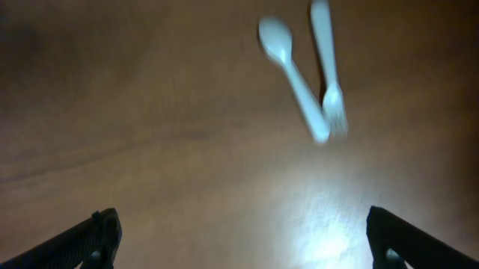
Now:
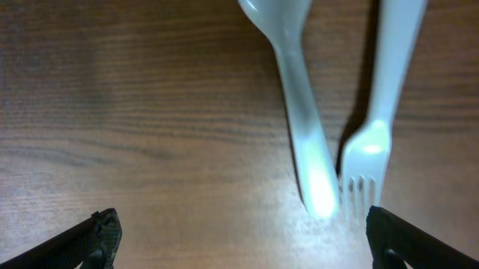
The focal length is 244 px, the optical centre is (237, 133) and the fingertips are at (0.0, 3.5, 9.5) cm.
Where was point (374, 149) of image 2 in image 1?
[335, 98]
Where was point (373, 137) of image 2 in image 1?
[332, 91]
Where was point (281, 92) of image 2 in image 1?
[287, 83]
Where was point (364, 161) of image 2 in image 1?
[332, 105]
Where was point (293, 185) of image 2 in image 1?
[303, 128]
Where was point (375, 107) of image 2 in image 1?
[328, 77]
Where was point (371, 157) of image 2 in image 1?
[335, 102]
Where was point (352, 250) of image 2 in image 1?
[342, 158]
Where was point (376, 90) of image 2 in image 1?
[325, 69]
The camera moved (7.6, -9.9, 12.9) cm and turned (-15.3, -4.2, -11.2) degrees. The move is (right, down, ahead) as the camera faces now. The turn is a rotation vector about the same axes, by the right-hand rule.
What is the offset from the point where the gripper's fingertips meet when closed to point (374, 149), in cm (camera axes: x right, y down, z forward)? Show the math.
Match in image 1: (335, 98)
Lens distortion: small
Without the rotation = (335, 98) rotated by (15.3, 4.2, 11.2) degrees = (376, 50)
Disparity in y = 50 - 149 = -99 px
Pixels from centre = 50 - 133 = -83 px
Depth = (focal length * move down - pixels from centre * move ahead) / disparity = (244 * (-9.9) - (-83) * 12.9) / (-99) = (-2415.6 - (-1070.7)) / (-99) = -1344.9 / (-99) = 13.6 cm
Right of the camera = (x - centre x) * depth / focal length = (374 - 237) * 13.6 / 244 = 7.6 cm
Down from the camera = (y - centre y) * depth / focal length = (149 - 133) * 13.6 / 244 = 0.9 cm
From the fingertips = (right, down, depth) - fingertips = (7.6, 0.9, 13.6) - (0.0, 3.5, 9.5) = (7.6, -2.6, 4.1) cm
Between the fingers? no
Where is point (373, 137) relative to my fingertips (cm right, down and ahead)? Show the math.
Match in image 1: (332, 91)
Lens distortion: small
Without the rotation = (332, 91) rotated by (15.3, 4.2, 11.2) degrees = (376, 41)
Disparity in y = 41 - 137 = -96 px
Pixels from centre = 41 - 133 = -92 px
Depth = (focal length * move down - pixels from centre * move ahead) / disparity = (244 * (-9.9) - (-92) * 12.9) / (-96) = (-2415.6 - (-1186.8)) / (-96) = -1228.8 / (-96) = 12.8 cm
Right of the camera = (x - centre x) * depth / focal length = (373 - 237) * 12.8 / 244 = 7.1 cm
Down from the camera = (y - centre y) * depth / focal length = (137 - 133) * 12.8 / 244 = 0.2 cm
From the fingertips = (right, down, depth) - fingertips = (7.1, 0.2, 12.8) - (0.0, 3.5, 9.5) = (7.1, -3.3, 3.3) cm
Between the fingers? no
